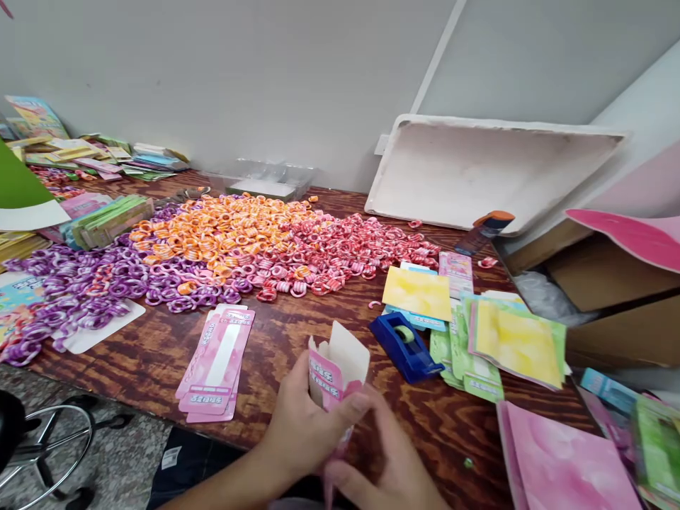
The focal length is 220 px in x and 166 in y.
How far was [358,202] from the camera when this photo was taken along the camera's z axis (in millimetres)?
1119

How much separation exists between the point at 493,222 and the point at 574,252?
0.791ft

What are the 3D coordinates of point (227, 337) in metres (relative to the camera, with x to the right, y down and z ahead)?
(-0.237, 0.233, 0.434)

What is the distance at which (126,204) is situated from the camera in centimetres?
57.2

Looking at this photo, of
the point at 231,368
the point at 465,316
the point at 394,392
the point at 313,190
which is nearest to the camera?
the point at 231,368

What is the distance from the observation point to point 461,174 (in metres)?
0.98

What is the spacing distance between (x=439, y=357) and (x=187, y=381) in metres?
0.49

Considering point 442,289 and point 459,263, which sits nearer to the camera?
point 442,289

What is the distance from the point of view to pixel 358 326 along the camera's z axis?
1.751 feet

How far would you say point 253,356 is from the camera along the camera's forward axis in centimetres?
42.2

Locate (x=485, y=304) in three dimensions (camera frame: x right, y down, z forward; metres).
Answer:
(0.331, 0.155, 0.593)

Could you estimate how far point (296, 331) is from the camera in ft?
1.60

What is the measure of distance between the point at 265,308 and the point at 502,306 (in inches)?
23.32

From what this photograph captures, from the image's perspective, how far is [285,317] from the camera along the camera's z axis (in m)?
0.51

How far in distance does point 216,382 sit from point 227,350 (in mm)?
71

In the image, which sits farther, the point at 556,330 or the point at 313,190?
the point at 313,190

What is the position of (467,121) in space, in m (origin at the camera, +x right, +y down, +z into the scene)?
(0.352, -0.507, 0.730)

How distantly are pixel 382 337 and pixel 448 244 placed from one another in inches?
23.00

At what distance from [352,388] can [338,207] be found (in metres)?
0.95

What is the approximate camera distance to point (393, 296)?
580mm

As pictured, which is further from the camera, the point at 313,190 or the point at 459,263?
the point at 313,190

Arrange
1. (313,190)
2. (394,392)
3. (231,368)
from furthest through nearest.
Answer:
(313,190) > (394,392) > (231,368)

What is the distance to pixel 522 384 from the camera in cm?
51.7
